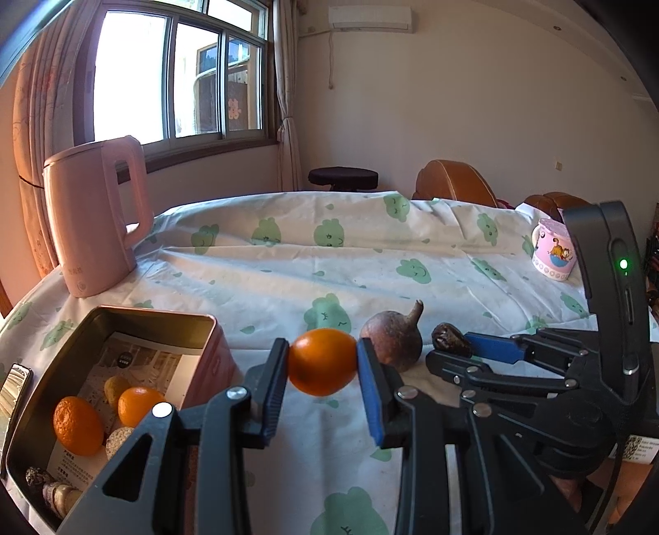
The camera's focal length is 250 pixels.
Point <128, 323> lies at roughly 0.180 metres from the camera.
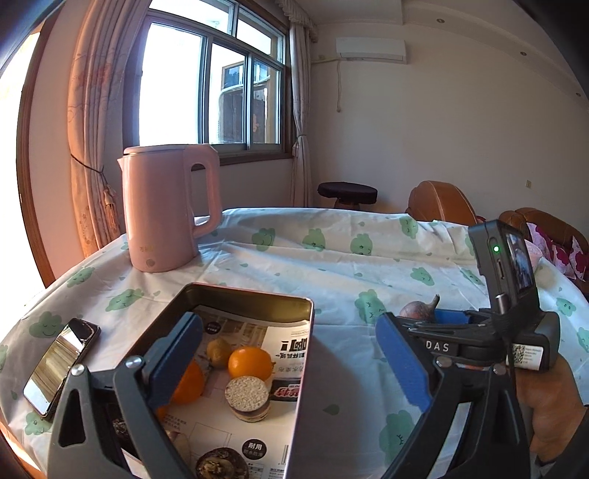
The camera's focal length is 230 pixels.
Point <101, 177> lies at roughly 0.613 metres from the camera.
